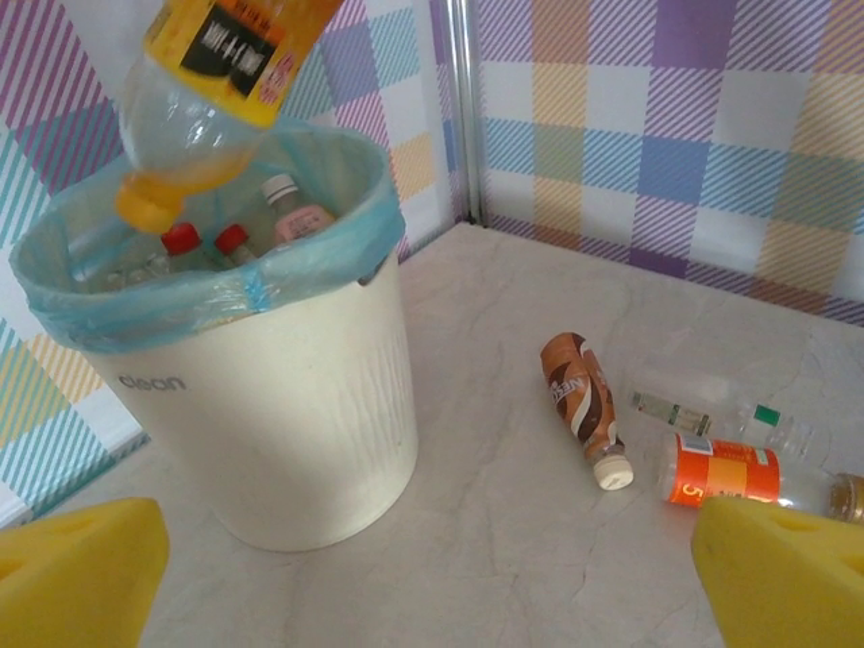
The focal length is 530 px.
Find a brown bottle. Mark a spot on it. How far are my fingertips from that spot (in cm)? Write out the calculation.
Where the fingertips would meet: pixel (428, 526), depth ≈ 9.3 cm
Brown bottle: pixel (581, 398), depth ≈ 50.9 cm
Forward = object depth − fingertip depth = 50.9 − 9.3 = 41.6 cm
Right of the fingertips ≈ 15.0 cm
Down from the fingertips ≈ 3.5 cm
Straight-line distance = √(forward² + right² + down²) = √(41.6² + 15.0² + 3.5²) = 44.4 cm
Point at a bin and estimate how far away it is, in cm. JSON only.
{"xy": [270, 432], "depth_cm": 36.7}
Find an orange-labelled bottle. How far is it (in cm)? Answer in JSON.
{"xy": [722, 475], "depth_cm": 41.8}
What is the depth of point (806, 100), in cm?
58.8
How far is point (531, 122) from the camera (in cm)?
82.8
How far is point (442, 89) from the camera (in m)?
0.840
